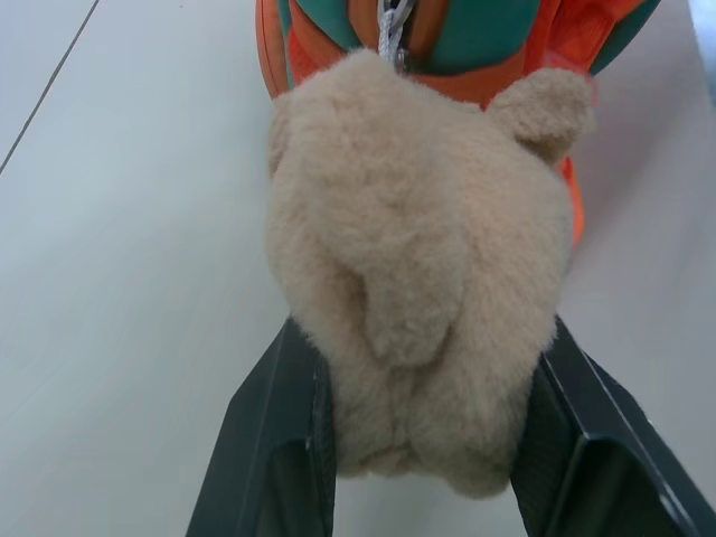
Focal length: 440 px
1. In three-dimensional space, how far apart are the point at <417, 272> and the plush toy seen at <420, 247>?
0.3 centimeters
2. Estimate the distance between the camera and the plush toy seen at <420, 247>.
6.1 centimeters
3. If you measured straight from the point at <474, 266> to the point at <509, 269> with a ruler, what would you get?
0.5 centimeters
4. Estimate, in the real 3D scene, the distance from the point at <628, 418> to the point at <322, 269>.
4.8 centimeters
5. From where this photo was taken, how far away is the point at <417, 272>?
6.1 centimeters
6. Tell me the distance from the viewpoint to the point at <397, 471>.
7.6 centimeters
